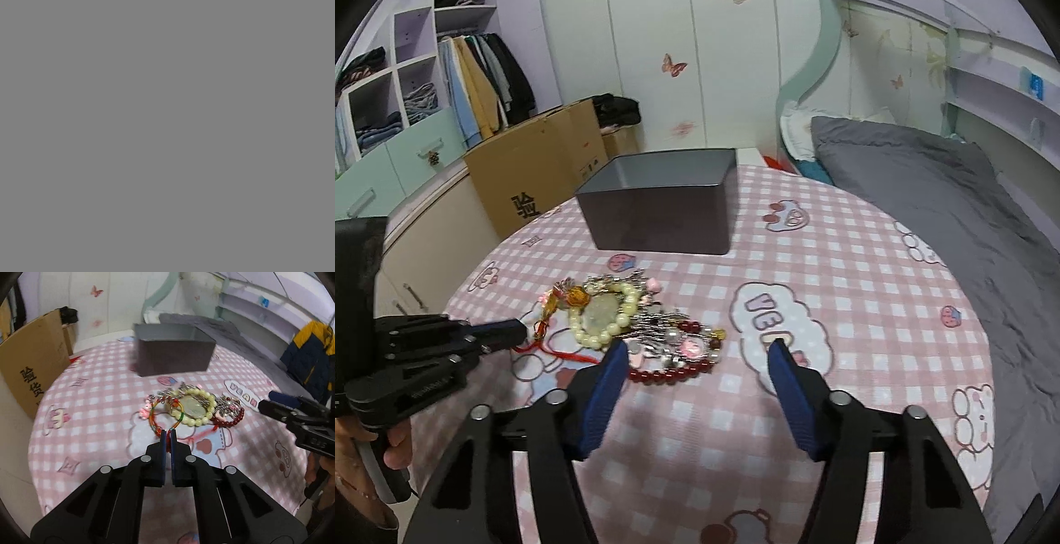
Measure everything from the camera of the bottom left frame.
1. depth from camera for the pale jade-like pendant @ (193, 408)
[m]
0.176
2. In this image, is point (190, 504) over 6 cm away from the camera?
yes
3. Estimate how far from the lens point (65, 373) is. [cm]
19.6
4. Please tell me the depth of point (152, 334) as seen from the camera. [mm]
248
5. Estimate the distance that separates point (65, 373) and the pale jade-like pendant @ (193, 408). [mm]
252
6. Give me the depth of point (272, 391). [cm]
15.8
